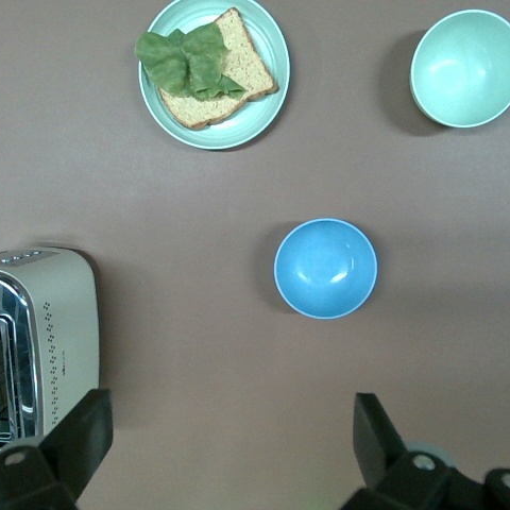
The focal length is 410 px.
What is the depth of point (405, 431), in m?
0.627
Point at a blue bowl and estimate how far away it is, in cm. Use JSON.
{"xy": [325, 259], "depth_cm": 58.3}
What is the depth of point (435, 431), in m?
0.625
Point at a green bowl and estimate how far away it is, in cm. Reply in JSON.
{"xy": [466, 73], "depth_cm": 53.2}
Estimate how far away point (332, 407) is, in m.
0.629
